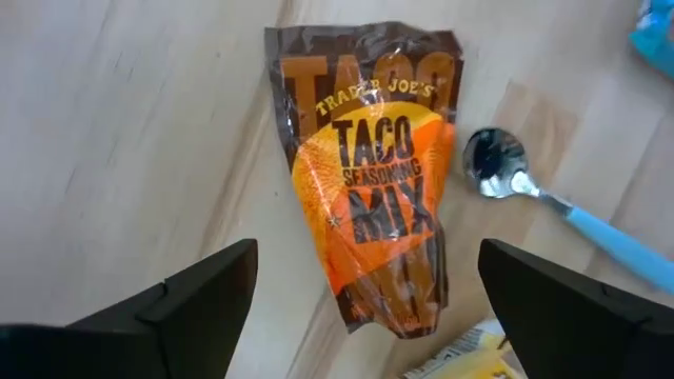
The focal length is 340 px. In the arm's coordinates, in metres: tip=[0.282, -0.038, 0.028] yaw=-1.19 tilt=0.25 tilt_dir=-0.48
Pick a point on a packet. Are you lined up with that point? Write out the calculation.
Packet: pixel (365, 78)
Spot straight below the gripper: (360, 237)
Offset right in the picture ≈ 0.006 m
Offset up in the picture ≈ 0.058 m
Picture right, in the arm's axes = (cos(yaw), sin(yaw)) = (cos(-1.19), sin(-1.19)) = (0.372, -0.928)
Picture up, in the arm's axes = (-sin(yaw), cos(yaw)) = (0.928, 0.372)
Move = offset right · picture right + offset up · picture up = 0.006 · (0.372, -0.928) + 0.058 · (0.928, 0.372) = (0.056, 0.016) m
New position = tip + move = (0.282, -0.038) + (0.056, 0.016) = (0.338, -0.022) m
Distance to move = √(0.056² + 0.016²) = 0.058 m
Lined up (within 0.02 m)? 0.058 ≥ 0.02, so no
